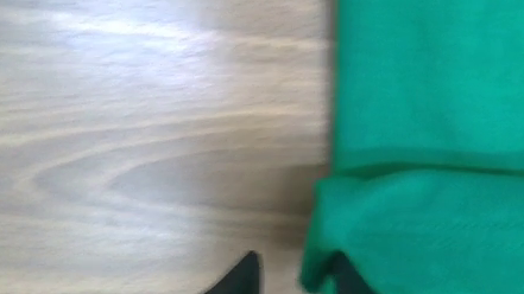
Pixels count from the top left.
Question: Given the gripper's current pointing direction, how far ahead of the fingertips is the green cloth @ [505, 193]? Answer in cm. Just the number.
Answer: 2.2

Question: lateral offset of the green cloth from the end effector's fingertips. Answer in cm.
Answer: 7.1 to the right

